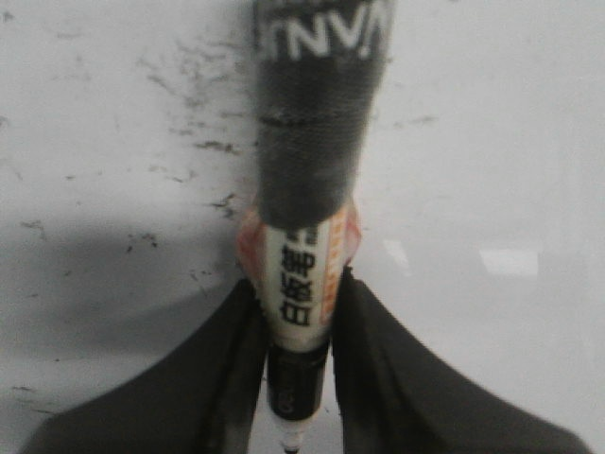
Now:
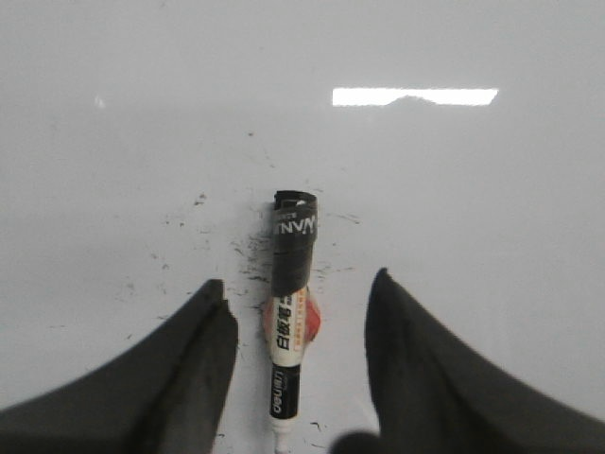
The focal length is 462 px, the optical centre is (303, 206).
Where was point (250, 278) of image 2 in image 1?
[198, 145]
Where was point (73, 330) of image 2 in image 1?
out of view
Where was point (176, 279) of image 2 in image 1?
[32, 149]
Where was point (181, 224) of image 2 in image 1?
[8, 15]
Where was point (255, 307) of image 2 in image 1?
[217, 205]
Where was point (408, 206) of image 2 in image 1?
out of view
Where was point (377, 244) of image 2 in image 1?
[496, 59]
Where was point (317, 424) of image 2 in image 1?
hidden
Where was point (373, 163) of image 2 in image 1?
out of view
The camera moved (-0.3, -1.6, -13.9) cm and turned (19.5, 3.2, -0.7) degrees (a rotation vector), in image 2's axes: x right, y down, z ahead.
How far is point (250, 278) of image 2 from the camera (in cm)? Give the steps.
In image 1: (198, 145)
Lens distortion: small
Corrected for the turn = (198, 145) rotated by (-19.5, -3.2, 0.7) degrees = (168, 303)
Disparity in x = 168 - 250 = -82 px
Pixels from centre = 168 - 303 = -135 px
Depth = (focal length · move right - pixels from centre · move ahead) / disparity = (462 · (-0.3) - (-135) · (-13.9)) / (-82) = (-138.6 - 1876.5) / (-82) = -2015.1 / (-82) = 24.6 cm
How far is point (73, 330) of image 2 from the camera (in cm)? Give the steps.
In image 1: out of view, so can't triangulate
Depth by eye ≈ 24.8 cm
